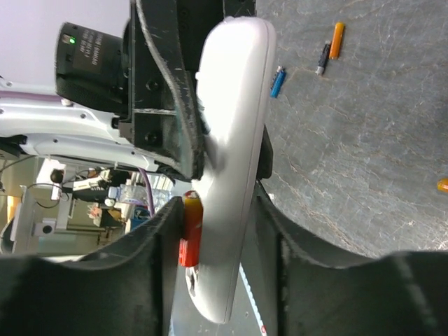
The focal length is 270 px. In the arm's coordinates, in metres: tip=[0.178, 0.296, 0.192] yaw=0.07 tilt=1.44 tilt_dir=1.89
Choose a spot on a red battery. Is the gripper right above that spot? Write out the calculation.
Red battery: at (190, 232)
Where the gripper would land: (409, 229)
Offset right in the picture ≈ 0.006 m (as if seen from straight overhead; perspective puts the point's pixel left of the landing spot)
Offset up in the picture ≈ -0.018 m
Picture right, in the arm's axes = (cos(yaw), sin(yaw)) = (cos(0.07), sin(0.07)) = (0.998, 0.070)
Picture up, in the arm's axes = (-sin(yaw), cos(yaw)) = (-0.070, 0.998)
Move = offset right * picture right + offset up * picture up = 0.006 * (0.998, 0.070) + (-0.018) * (-0.070, 0.998) = (0.007, -0.018) m
New position = tip + move = (0.178, 0.296) + (0.007, -0.018) = (0.185, 0.278) m
Distance to move = sqrt(0.007^2 + (-0.018)^2) = 0.019 m
Lined up (within 0.02 m)? 0.019 < 0.02, so yes
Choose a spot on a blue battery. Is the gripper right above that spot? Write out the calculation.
Blue battery: at (278, 83)
Where the gripper would land: (409, 229)
Offset right in the picture ≈ -0.130 m
Offset up in the picture ≈ 0.254 m
Picture right, in the arm's axes = (cos(yaw), sin(yaw)) = (cos(0.07), sin(0.07)) = (0.998, 0.070)
Picture up, in the arm's axes = (-sin(yaw), cos(yaw)) = (-0.070, 0.998)
Move = offset right * picture right + offset up * picture up = -0.130 * (0.998, 0.070) + 0.254 * (-0.070, 0.998) = (-0.148, 0.244) m
New position = tip + move = (0.178, 0.296) + (-0.148, 0.244) = (0.030, 0.540) m
Distance to move = sqrt((-0.148)^2 + 0.244^2) = 0.285 m
Lined up (within 0.02 m)? 0.285 >= 0.02, so no
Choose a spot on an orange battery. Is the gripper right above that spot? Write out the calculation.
Orange battery: at (337, 39)
Where the gripper would land: (409, 229)
Offset right in the picture ≈ -0.017 m
Offset up in the picture ≈ 0.236 m
Picture right, in the arm's axes = (cos(yaw), sin(yaw)) = (cos(0.07), sin(0.07)) = (0.998, 0.070)
Picture up, in the arm's axes = (-sin(yaw), cos(yaw)) = (-0.070, 0.998)
Move = offset right * picture right + offset up * picture up = -0.017 * (0.998, 0.070) + 0.236 * (-0.070, 0.998) = (-0.033, 0.234) m
New position = tip + move = (0.178, 0.296) + (-0.033, 0.234) = (0.145, 0.530) m
Distance to move = sqrt((-0.033)^2 + 0.234^2) = 0.236 m
Lined up (within 0.02 m)? 0.236 >= 0.02, so no
